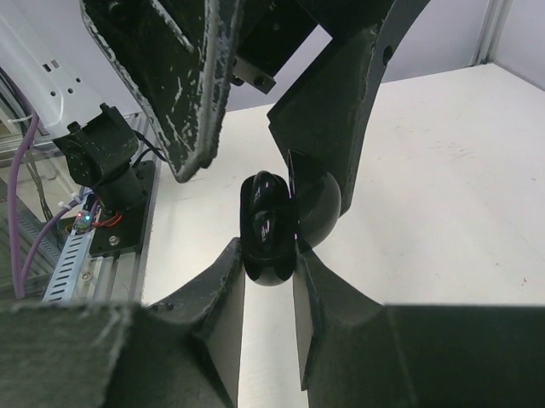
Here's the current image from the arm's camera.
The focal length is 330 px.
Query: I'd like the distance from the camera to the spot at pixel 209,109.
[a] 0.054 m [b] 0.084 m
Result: [b] 0.084 m
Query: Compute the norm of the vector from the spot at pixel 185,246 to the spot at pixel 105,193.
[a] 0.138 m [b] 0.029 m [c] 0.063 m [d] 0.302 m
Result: [a] 0.138 m
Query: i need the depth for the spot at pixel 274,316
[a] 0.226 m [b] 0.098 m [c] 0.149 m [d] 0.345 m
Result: [d] 0.345 m
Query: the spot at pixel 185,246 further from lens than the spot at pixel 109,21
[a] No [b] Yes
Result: [b] Yes
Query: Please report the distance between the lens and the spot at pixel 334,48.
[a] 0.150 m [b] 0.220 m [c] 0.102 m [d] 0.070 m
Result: [a] 0.150 m
